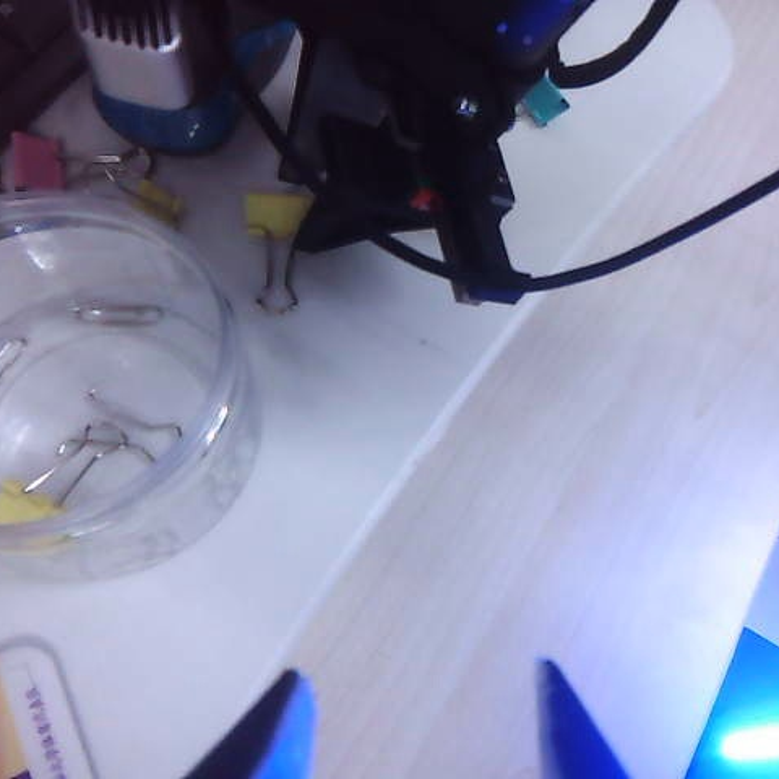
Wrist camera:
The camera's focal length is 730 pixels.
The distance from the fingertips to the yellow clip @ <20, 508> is 0.190 m.
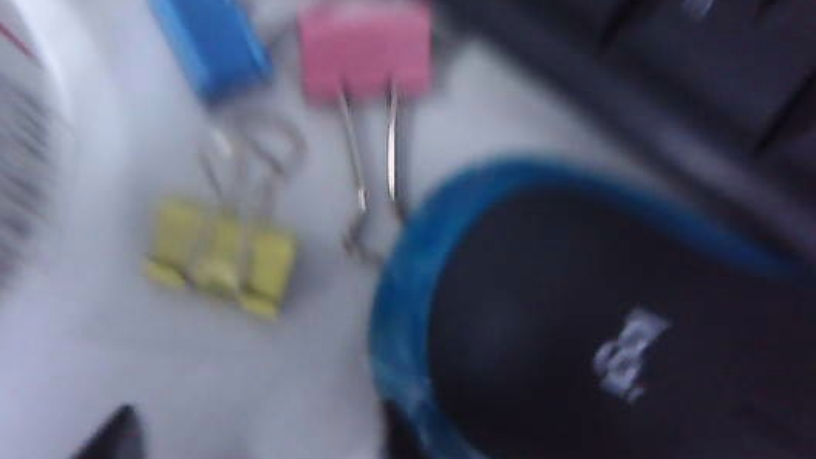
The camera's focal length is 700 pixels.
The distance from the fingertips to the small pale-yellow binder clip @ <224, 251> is 0.037 m.
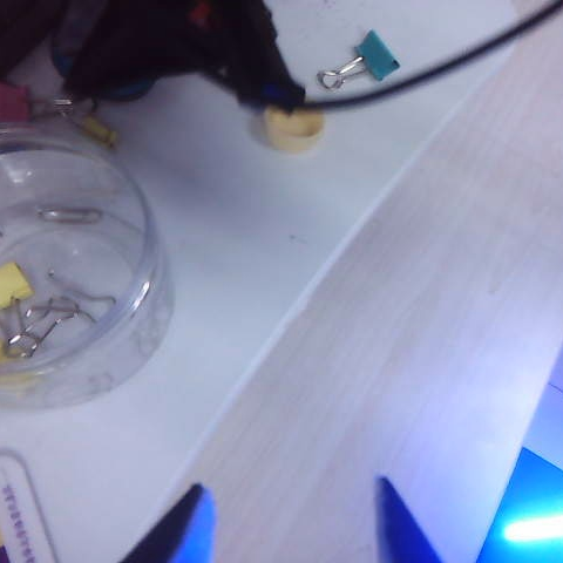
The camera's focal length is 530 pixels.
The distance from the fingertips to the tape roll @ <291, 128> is 0.239 m.
